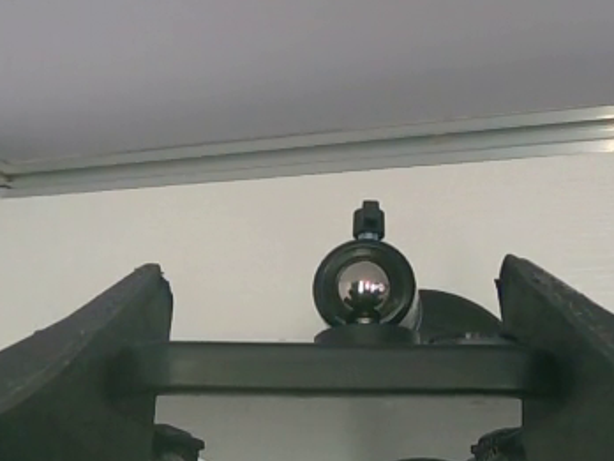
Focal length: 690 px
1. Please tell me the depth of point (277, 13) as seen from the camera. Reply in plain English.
The estimated depth of point (277, 13) from the camera is 0.38 metres.
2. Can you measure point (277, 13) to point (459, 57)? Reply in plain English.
Measured in 3D, the distance from point (277, 13) to point (459, 57) is 0.11 metres.
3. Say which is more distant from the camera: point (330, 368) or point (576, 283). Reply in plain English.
Of the pair point (330, 368) and point (576, 283), the one farther out is point (576, 283).
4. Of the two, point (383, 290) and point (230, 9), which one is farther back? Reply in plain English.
Seen from the camera, of point (383, 290) and point (230, 9) the further one is point (230, 9).
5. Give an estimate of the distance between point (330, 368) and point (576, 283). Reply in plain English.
The distance separating point (330, 368) and point (576, 283) is roughly 0.28 metres.
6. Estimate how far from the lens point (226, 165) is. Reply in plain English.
Point (226, 165) appears at a camera distance of 0.51 metres.
